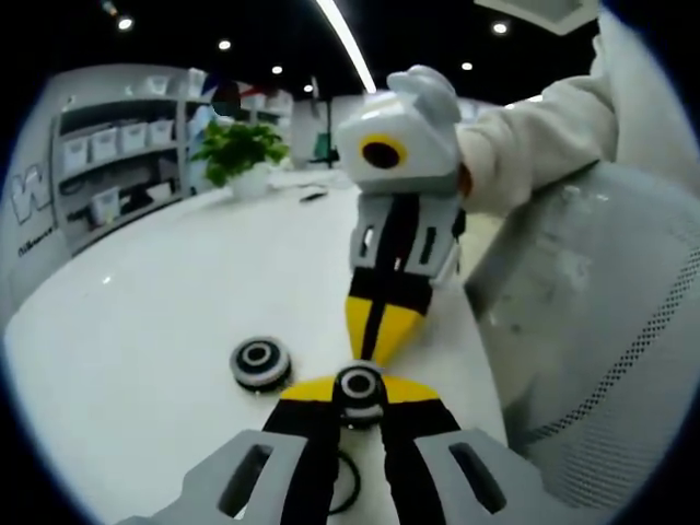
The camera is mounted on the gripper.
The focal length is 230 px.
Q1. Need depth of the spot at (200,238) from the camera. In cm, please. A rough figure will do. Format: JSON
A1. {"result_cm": 40}

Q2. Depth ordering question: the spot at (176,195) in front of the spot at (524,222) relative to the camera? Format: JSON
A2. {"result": false}

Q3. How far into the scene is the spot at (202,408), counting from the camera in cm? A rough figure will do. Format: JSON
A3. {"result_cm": 11}

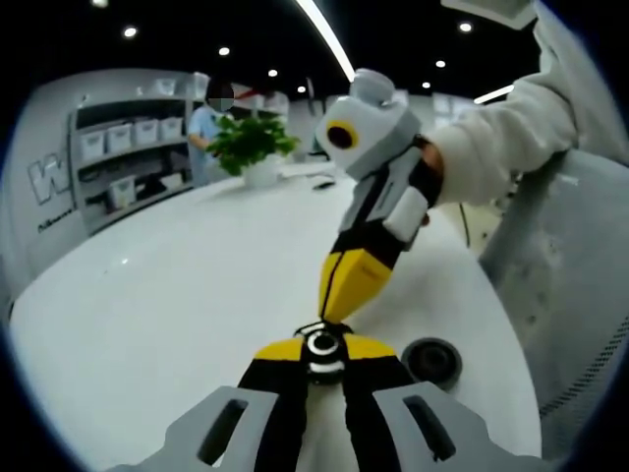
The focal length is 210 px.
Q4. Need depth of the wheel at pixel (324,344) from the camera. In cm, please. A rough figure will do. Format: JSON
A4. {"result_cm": 12}

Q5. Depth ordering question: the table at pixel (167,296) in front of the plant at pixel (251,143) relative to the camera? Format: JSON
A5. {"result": true}

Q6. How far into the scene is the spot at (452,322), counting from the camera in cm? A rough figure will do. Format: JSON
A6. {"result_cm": 14}

